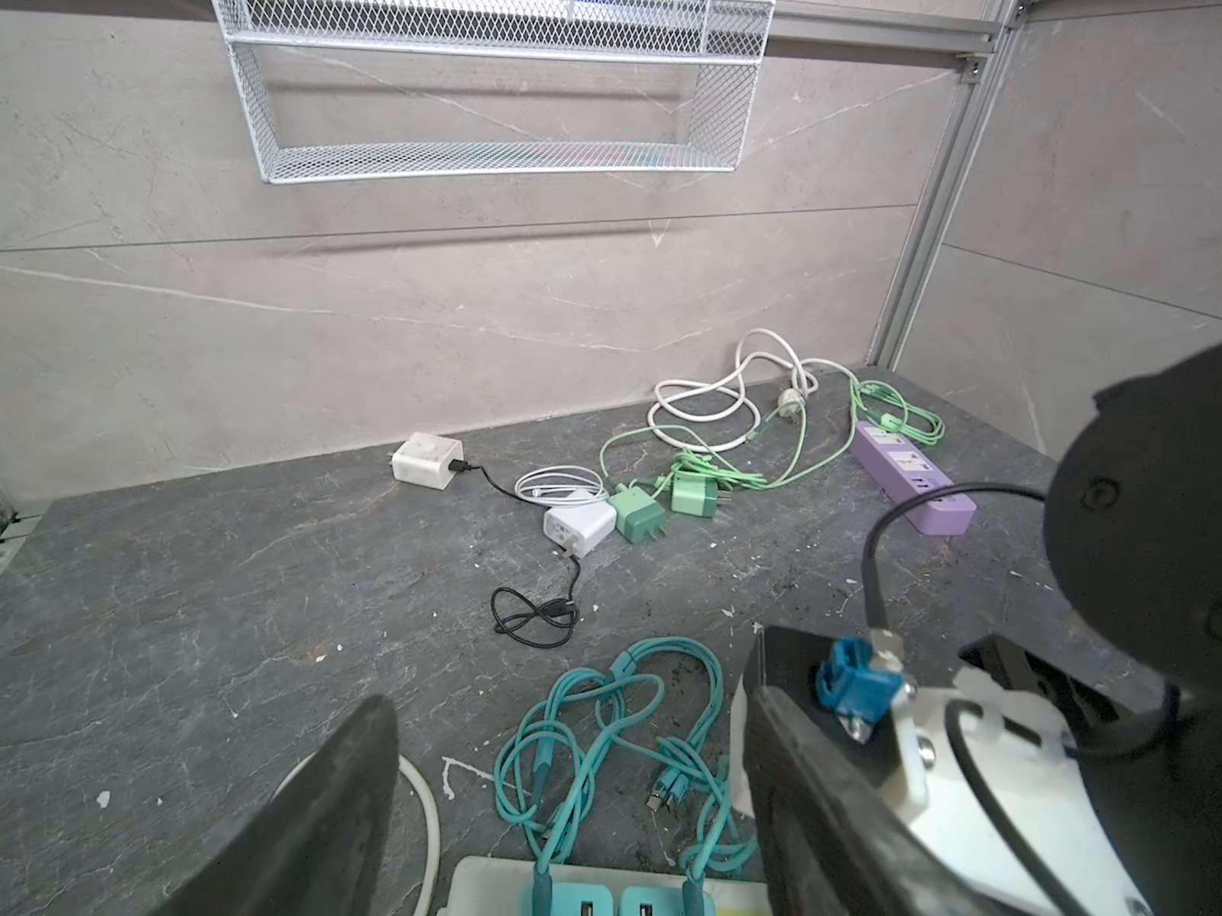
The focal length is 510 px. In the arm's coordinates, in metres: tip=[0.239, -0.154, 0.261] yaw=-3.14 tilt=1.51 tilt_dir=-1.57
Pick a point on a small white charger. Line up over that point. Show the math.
Small white charger: pixel (576, 526)
Going straight down, the gripper lands: below the image
Error right in the image ≈ 0.010 m
Error up in the image ≈ 0.308 m
Image right, in the arm's axes = (cos(yaw), sin(yaw)) = (cos(-3.14), sin(-3.14)) = (-1.000, -0.002)
Image up, in the arm's axes = (-sin(yaw), cos(yaw)) = (0.002, -1.000)
Move = error right * image right + error up * image up = 0.010 * (-1.000, -0.002) + 0.308 * (0.002, -1.000) = (-0.009, -0.308) m
Goal = tip + move = (0.239, -0.154) + (-0.009, -0.308) = (0.230, -0.462) m
Length of the move = sqrt((-0.009)^2 + (-0.308)^2) = 0.308 m
Lined up before moving (within 0.02 m)? 0.308 >= 0.02, so no
